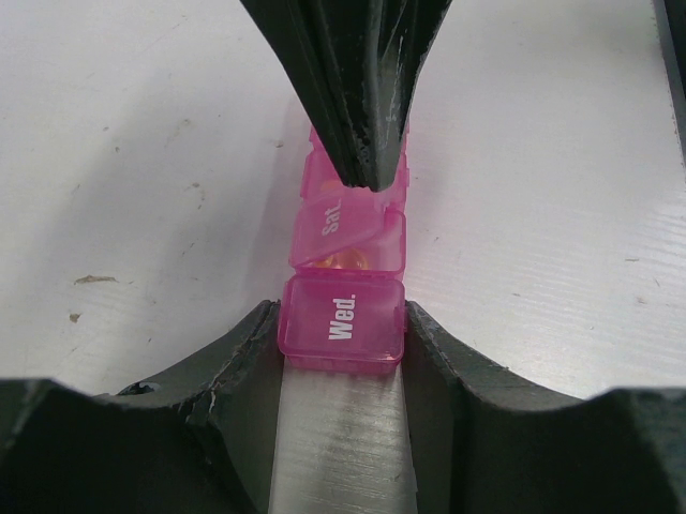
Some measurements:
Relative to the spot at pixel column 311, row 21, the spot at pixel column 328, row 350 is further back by 5.2 centimeters.
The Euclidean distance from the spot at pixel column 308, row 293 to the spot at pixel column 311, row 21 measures 8.1 centimeters.
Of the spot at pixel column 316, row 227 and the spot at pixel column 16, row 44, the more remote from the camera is the spot at pixel column 16, row 44.
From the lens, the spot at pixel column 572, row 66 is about 22.6 centimeters away.
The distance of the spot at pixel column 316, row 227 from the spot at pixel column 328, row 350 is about 4.5 centimeters.
